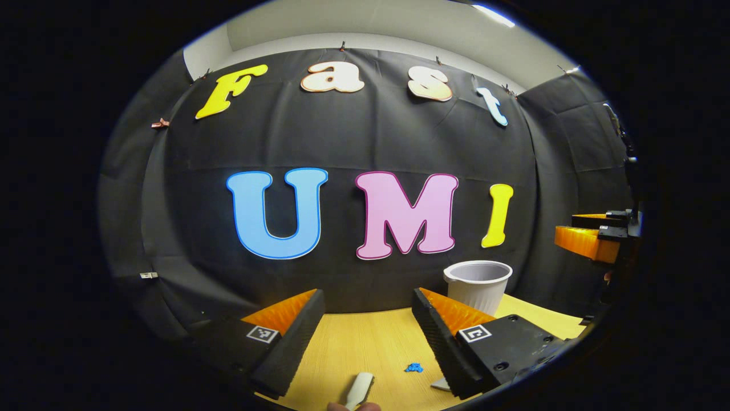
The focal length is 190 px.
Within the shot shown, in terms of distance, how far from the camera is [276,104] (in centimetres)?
46.0

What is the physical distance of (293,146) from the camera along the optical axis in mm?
491

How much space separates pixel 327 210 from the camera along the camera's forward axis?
532 millimetres

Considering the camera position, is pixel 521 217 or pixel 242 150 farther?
pixel 521 217

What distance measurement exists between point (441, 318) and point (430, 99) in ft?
2.42

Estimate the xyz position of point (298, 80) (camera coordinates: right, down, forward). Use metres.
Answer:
(-0.238, -0.523, 0.462)

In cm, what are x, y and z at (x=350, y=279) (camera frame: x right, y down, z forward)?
(-4.9, 26.5, 56.0)

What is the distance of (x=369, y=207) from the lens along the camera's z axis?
543 millimetres

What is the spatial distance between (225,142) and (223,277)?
550 mm

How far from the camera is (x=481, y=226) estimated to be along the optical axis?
0.59 m

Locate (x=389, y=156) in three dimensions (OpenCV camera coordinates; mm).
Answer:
(74, -186, 538)

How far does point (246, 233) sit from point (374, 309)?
54.6cm

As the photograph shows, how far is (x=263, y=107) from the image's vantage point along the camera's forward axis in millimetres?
454

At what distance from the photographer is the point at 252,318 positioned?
77mm

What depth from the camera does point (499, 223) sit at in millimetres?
600

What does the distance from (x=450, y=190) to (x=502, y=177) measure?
281mm

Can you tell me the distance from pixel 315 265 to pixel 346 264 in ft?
0.33

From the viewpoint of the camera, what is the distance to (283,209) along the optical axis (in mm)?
501

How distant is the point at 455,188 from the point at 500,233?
326 millimetres
